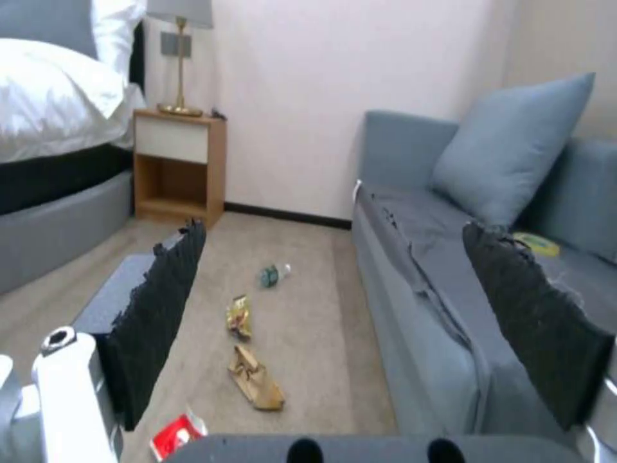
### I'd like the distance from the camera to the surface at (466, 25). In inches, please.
68.1in

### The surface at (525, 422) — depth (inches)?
18.6in

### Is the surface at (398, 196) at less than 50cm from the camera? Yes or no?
No

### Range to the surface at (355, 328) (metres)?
1.127m

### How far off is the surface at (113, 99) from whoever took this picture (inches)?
50.3in

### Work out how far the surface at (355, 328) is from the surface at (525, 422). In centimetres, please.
67.6cm

